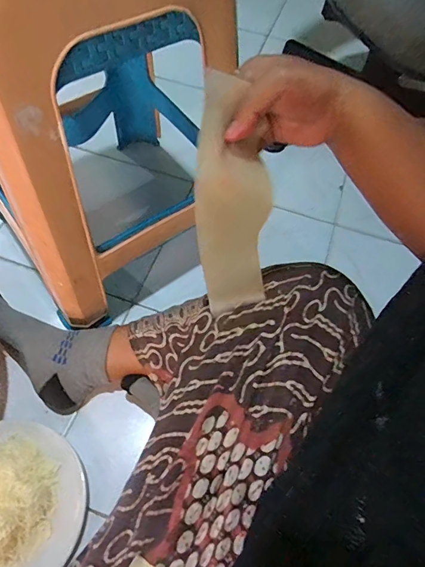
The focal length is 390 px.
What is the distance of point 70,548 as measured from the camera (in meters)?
0.525

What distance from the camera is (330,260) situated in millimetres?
822

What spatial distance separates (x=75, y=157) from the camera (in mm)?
852

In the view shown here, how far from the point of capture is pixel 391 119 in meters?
0.324

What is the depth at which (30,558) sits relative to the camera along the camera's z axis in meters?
0.506

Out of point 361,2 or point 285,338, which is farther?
point 361,2

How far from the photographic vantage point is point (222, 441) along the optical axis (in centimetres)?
38.9

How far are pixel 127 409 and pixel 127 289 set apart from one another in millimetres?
217

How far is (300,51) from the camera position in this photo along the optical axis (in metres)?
1.012

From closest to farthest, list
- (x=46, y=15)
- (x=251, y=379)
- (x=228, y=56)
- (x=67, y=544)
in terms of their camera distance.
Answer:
(x=46, y=15) → (x=251, y=379) → (x=228, y=56) → (x=67, y=544)

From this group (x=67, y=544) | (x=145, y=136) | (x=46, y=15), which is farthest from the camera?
(x=145, y=136)

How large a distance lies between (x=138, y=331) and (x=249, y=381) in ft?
0.652

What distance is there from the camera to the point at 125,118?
0.796 meters

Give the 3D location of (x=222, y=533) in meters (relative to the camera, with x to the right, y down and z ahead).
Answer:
(0.009, 0.224, 0.354)

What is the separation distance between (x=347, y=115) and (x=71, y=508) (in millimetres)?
578

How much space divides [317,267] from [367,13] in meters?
0.525

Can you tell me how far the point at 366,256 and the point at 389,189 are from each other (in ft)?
1.606

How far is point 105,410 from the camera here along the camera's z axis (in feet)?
1.943

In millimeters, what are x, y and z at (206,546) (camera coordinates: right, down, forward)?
(-5, 234, 351)

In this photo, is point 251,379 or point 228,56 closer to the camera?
point 251,379

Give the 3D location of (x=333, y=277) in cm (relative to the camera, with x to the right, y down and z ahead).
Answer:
(14.5, -0.7, 46.8)

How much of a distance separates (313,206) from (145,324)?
49.6 cm

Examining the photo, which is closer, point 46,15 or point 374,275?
point 46,15
